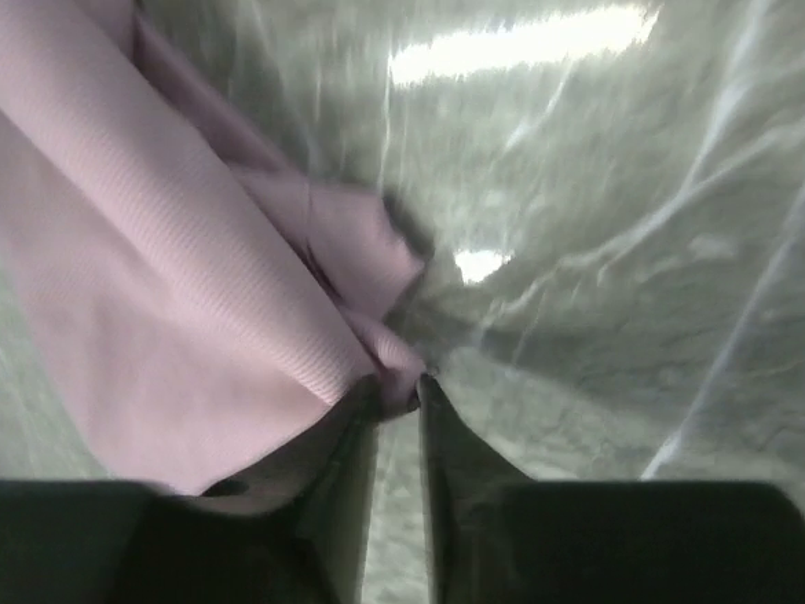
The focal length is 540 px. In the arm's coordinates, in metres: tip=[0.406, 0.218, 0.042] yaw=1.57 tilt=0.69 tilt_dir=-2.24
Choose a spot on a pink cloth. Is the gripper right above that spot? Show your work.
Pink cloth: pixel (208, 290)
Going straight down, the gripper lands at: (407, 381)
Offset right in the picture: about -0.050 m
Offset up in the picture: about 0.024 m
Picture right, in the arm's axes = (cos(yaw), sin(yaw)) = (cos(1.57), sin(1.57)) = (0.001, 1.000)
Picture up, in the arm's axes = (-sin(yaw), cos(yaw)) = (-1.000, 0.001)
Move = offset right * picture right + offset up * picture up = -0.050 * (0.001, 1.000) + 0.024 * (-1.000, 0.001) = (-0.024, -0.050) m
Target = tip + move = (0.406, 0.218) + (-0.024, -0.050) = (0.382, 0.168) m
Distance to move = sqrt((-0.024)^2 + (-0.050)^2) = 0.055 m
Lined up (within 0.02 m)? 0.055 >= 0.02, so no
